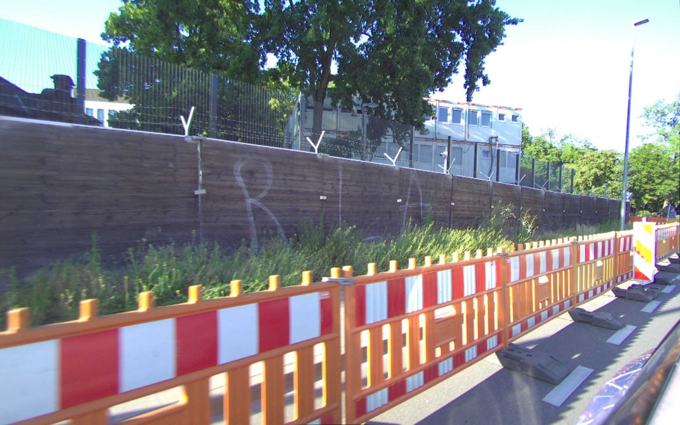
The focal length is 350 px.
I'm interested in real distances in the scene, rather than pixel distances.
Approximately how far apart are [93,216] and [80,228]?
0.22 m

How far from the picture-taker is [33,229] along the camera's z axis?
173 inches

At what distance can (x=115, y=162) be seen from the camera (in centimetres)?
493

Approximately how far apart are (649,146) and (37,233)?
239 ft

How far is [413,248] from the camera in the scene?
7536 millimetres

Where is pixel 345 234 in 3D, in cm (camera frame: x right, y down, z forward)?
(20, 49, 688)

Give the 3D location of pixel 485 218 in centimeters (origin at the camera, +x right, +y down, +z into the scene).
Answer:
(468, 30, 1101)

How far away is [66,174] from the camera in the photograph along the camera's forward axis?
15.1ft

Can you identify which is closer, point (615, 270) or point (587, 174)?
point (615, 270)

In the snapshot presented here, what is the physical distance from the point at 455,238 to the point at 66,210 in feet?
24.8

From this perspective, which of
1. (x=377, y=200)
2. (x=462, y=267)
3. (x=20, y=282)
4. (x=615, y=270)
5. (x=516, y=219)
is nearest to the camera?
(x=20, y=282)

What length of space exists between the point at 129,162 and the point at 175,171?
613mm

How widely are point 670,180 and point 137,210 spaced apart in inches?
2762

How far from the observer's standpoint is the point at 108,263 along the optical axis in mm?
4878

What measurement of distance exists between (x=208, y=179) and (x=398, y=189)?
479 centimetres

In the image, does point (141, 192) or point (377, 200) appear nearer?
point (141, 192)

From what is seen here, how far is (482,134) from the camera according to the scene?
2622 cm

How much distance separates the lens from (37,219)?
173 inches

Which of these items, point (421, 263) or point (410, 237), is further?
point (410, 237)

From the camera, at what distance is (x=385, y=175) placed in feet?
28.1

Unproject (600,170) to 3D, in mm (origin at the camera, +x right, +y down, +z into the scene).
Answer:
(28663, -3935, 38047)

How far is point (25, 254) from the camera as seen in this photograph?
14.2ft

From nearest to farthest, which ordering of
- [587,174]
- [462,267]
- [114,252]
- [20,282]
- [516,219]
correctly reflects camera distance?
[20,282], [114,252], [462,267], [516,219], [587,174]
